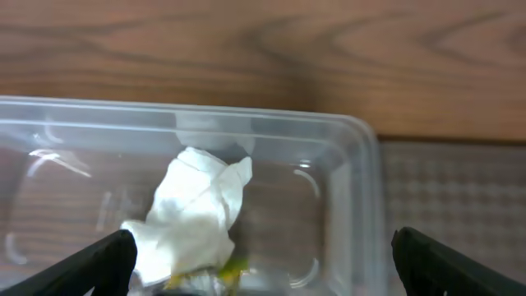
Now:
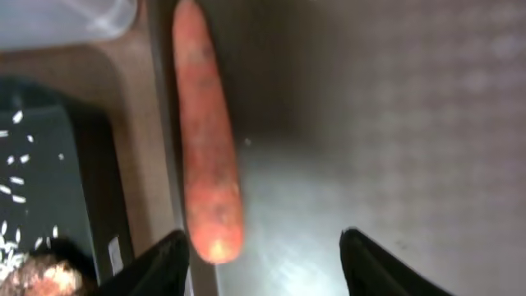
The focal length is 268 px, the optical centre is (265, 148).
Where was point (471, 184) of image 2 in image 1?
out of view
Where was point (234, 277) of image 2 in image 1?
out of view
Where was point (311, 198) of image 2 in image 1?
out of view
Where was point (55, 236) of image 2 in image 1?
out of view
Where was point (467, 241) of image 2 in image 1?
out of view
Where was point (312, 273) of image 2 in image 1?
out of view
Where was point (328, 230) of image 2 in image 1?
out of view
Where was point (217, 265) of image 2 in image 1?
out of view
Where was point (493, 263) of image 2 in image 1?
out of view
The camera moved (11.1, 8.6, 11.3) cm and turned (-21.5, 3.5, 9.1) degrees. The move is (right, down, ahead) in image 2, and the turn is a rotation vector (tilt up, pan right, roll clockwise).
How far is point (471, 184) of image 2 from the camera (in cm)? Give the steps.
Match in image 1: out of view, so can't triangulate
Estimated depth ~ 15.5 cm
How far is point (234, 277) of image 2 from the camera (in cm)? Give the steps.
Match in image 1: out of view, so can't triangulate
Estimated depth ~ 15.8 cm
